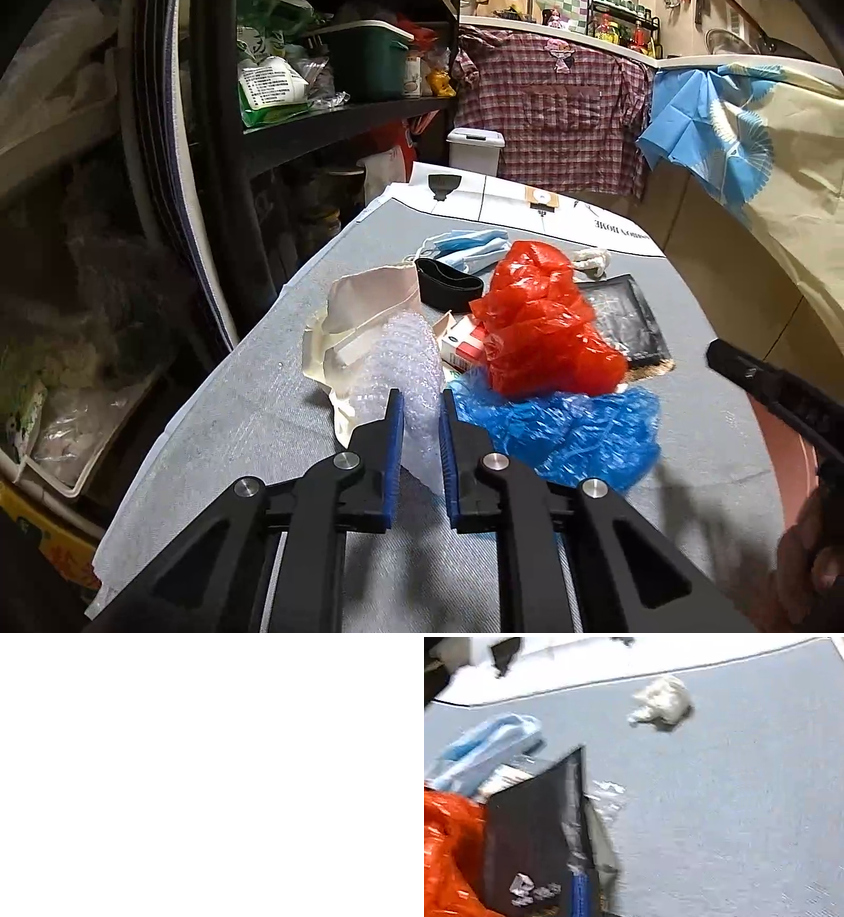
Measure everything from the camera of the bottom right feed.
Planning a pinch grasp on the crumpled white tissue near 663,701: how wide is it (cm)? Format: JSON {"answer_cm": 4.9}
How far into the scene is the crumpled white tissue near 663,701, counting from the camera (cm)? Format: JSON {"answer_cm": 31.5}
